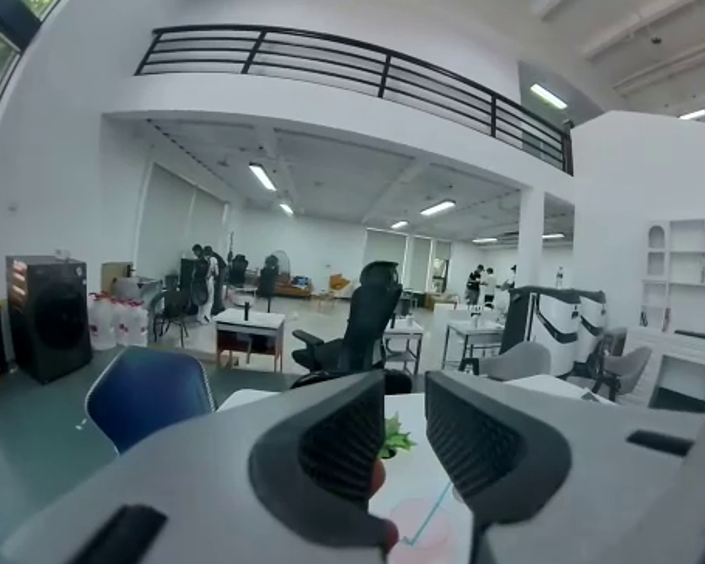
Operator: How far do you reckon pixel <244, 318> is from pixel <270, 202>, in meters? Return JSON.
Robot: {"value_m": 4.144}
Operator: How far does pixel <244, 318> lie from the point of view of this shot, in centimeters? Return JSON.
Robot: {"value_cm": 210.5}
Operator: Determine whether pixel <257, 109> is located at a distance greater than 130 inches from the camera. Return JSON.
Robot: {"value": false}
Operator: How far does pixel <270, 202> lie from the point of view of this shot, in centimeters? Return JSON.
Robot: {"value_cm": 545.1}
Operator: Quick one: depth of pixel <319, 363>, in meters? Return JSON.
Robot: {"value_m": 1.449}
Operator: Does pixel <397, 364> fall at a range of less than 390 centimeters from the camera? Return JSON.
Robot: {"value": true}
